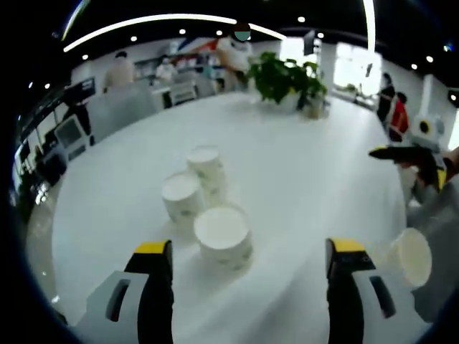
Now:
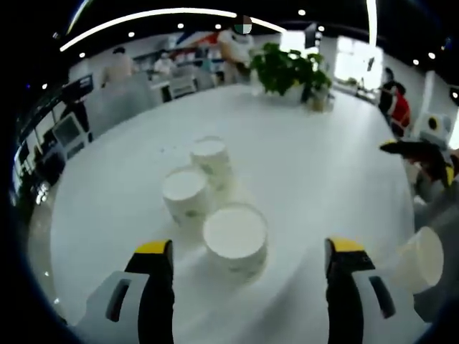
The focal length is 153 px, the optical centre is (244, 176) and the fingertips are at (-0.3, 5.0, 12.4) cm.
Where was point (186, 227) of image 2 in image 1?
[182, 225]
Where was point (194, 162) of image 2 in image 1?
[190, 168]
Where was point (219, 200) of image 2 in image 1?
[213, 202]
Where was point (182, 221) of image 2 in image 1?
[178, 219]
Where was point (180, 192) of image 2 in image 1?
[177, 193]
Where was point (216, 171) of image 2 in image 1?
[210, 176]
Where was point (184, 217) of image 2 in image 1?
[180, 216]
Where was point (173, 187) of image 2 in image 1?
[172, 189]
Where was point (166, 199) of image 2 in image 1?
[165, 200]
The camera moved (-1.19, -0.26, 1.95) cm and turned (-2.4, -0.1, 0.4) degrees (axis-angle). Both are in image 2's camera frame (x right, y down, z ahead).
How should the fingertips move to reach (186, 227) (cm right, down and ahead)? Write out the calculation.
Match in image 1: (182, 225)
Lens distortion: small
Without the rotation = (182, 225) rotated by (2.4, 0.1, -0.4) degrees = (183, 218)
Disparity in y = 218 − 227 = -9 px, too small to triangulate
Depth ≈ 16.3 cm
Right of the camera ≈ -6.8 cm
Down from the camera ≈ 6.0 cm
From the fingertips = (right, down, depth) − fingertips = (-6.8, 6.0, 16.3) − (-0.3, 5.0, 12.4) = (-6.5, 1.0, 3.9) cm
Between the fingers? no
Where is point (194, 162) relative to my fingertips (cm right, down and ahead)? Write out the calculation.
Match in image 1: (190, 168)
Lens distortion: small
Without the rotation = (190, 168) rotated by (2.4, 0.1, -0.4) degrees = (190, 162)
Disparity in x = 190 − 194 = -4 px, too small to triangulate
Depth ≈ 20.0 cm
Right of the camera ≈ -6.8 cm
Down from the camera ≈ -1.9 cm
From the fingertips = (right, down, depth) − fingertips = (-6.8, -1.9, 20.0) − (-0.3, 5.0, 12.4) = (-6.5, -6.9, 7.6) cm
Between the fingers? no
